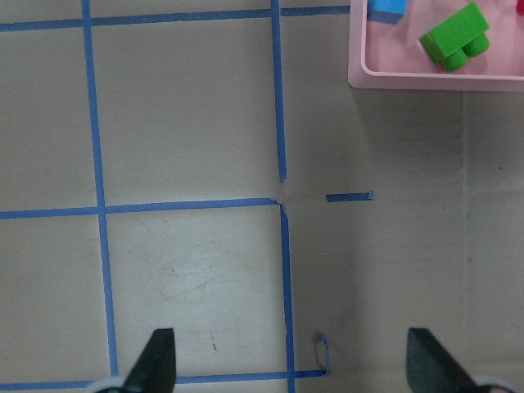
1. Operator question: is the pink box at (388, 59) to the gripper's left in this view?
no
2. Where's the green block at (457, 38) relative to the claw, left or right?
right
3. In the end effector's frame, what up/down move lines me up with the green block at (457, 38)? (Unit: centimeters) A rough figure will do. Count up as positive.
+21
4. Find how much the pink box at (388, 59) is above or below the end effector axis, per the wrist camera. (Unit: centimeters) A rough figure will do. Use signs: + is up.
+20
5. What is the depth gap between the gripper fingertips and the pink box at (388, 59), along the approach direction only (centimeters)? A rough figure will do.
34
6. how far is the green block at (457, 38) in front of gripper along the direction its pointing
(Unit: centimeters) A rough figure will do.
31
